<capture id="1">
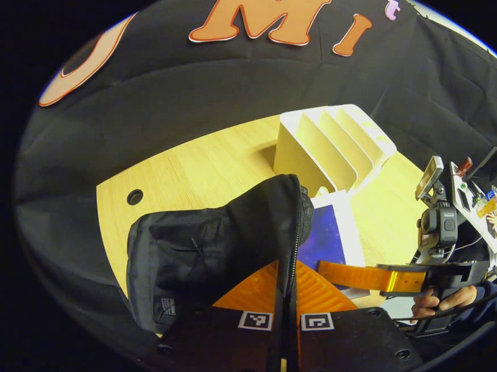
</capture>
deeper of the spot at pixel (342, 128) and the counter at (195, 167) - The counter at (195, 167).
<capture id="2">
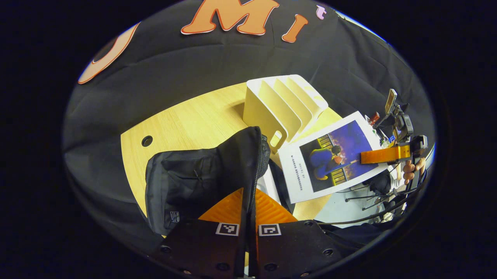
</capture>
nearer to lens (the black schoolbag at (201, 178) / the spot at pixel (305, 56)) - The black schoolbag at (201, 178).
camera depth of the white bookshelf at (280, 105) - 43 cm.
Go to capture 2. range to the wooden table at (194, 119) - 50 cm.
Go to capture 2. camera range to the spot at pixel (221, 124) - 51 cm.
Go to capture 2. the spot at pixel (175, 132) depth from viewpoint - 45 cm.
